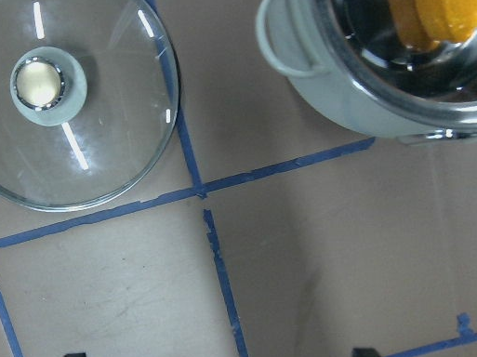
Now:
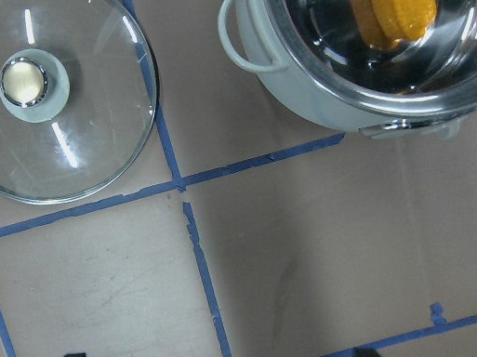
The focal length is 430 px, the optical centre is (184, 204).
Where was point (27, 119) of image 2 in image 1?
[41, 123]
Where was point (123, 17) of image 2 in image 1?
[139, 9]
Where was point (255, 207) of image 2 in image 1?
[279, 215]
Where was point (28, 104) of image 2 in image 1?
[43, 108]
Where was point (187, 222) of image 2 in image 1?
[207, 230]
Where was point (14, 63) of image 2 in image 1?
[29, 63]
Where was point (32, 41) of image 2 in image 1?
[46, 37]
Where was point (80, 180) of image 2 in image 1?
[95, 187]
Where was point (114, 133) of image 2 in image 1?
[132, 136]
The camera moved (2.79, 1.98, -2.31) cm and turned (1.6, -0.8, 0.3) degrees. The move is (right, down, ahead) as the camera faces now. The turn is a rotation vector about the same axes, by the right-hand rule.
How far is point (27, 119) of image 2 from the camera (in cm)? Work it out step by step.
Same point in image 1: (41, 123)
Lens distortion: small
Corrected for the turn = (41, 123) rotated by (-1.6, 0.8, -0.3) degrees = (48, 136)
Parallax in x = 48 − 27 = 21 px
Pixels from centre = 48 − 184 = -136 px
Depth = (focal length × move right − pixels from centre × move ahead) / parallax = (430 × 2.79 − (-136) × (-2.31)) / 21 = (1199.7 − 314.16) / 21 = 885.54 / 21 = 42.2 cm
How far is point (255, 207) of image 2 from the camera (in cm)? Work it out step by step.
Same point in image 1: (279, 215)
Lens distortion: small
Corrected for the turn = (279, 215) rotated by (-1.6, 0.8, -0.3) degrees = (286, 227)
Parallax in x = 286 − 255 = 31 px
Pixels from centre = 286 − 184 = 102 px
Depth = (focal length × move right − pixels from centre × move ahead) / parallax = (430 × 2.79 − 102 × (-2.31)) / 31 = (1199.7 − (-235.62)) / 31 = 1435.32 / 31 = 46.3 cm
